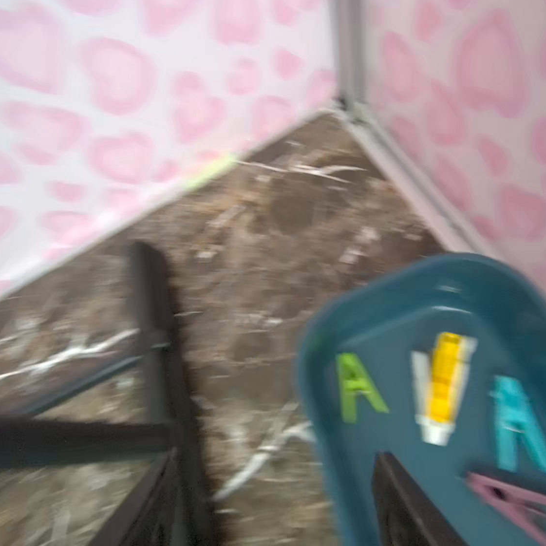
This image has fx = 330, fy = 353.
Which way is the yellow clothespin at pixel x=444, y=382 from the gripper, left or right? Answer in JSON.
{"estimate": "right"}

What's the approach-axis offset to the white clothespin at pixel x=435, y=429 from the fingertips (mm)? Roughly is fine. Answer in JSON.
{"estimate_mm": 93}

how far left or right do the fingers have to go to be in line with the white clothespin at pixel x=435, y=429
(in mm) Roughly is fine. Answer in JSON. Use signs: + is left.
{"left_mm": -114}

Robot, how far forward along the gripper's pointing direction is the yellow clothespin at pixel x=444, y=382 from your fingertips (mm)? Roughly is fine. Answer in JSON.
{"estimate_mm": 106}

